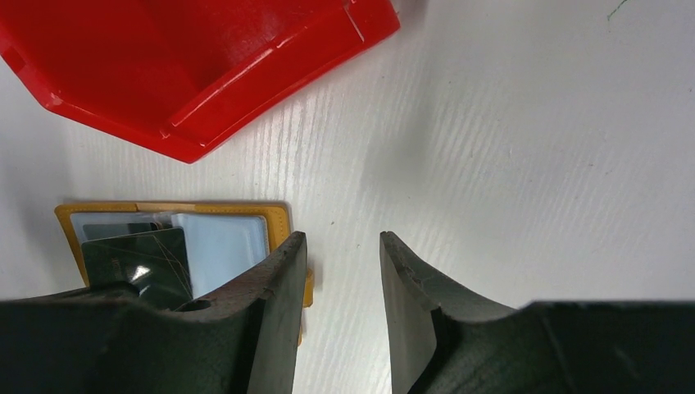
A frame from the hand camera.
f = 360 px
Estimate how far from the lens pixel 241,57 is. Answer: 18.4 cm
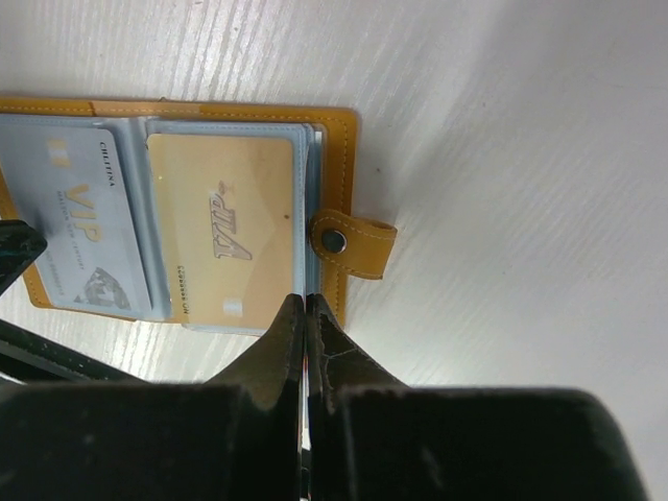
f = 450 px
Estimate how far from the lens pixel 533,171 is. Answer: 16.7 cm
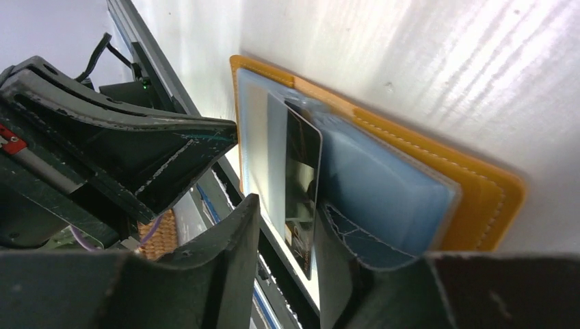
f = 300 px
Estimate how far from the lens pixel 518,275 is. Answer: 3.2 cm
